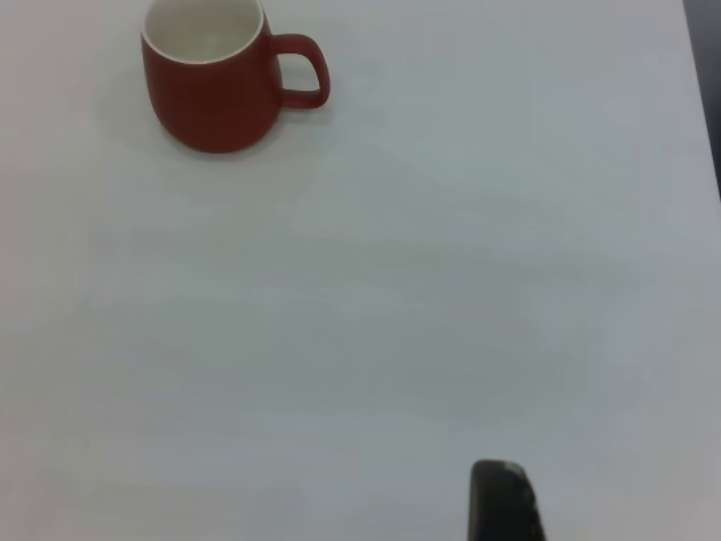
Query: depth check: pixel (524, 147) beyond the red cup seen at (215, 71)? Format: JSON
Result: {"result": true}
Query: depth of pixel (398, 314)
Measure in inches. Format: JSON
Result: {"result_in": 21}
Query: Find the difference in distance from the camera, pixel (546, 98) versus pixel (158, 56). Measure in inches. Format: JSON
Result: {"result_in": 4}
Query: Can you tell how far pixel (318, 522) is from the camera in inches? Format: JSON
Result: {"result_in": 18}
